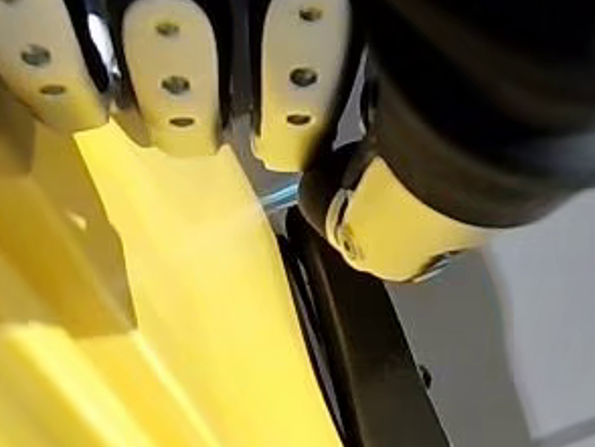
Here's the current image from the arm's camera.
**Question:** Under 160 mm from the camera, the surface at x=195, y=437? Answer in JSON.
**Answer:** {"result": true}

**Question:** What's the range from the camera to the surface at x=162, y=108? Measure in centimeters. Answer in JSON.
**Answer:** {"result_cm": 9.3}

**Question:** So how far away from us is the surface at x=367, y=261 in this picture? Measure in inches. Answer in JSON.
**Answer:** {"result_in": 3.9}

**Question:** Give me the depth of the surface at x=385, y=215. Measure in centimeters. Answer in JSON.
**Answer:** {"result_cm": 8.5}

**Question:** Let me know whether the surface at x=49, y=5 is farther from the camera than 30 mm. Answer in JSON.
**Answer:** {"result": true}

